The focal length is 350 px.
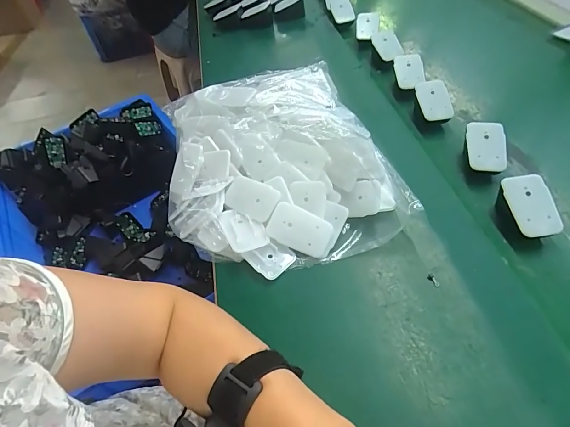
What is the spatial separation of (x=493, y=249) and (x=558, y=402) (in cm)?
15.0

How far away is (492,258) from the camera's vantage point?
0.36 m

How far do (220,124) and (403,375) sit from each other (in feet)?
1.21

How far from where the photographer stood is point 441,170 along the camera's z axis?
1.471ft

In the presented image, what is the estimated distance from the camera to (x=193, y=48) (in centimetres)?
114.6

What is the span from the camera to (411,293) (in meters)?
0.34

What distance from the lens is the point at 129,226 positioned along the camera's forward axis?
2.335 ft

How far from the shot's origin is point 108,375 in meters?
0.28

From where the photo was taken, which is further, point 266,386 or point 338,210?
point 338,210

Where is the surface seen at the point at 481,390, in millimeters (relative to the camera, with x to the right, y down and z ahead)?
(160, 144, 283)

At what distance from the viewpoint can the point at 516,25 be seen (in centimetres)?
69.2

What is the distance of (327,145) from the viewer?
41.6 cm

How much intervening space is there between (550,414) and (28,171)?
86.1 centimetres

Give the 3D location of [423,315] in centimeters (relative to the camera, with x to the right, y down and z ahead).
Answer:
(13.1, 9.7, 33.0)

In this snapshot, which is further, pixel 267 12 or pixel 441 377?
pixel 267 12

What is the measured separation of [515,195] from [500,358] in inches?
6.67

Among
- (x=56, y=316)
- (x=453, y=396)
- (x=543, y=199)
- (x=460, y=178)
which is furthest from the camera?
(x=460, y=178)

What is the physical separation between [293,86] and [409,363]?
0.38 metres

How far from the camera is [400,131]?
0.50 metres

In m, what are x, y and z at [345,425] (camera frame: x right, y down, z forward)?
(0.040, 0.141, 0.231)

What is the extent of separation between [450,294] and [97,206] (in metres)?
0.68

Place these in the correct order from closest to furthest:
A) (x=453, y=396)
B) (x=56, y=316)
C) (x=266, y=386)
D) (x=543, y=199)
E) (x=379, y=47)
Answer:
(x=56, y=316) < (x=266, y=386) < (x=453, y=396) < (x=543, y=199) < (x=379, y=47)

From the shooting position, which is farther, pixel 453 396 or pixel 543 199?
pixel 543 199
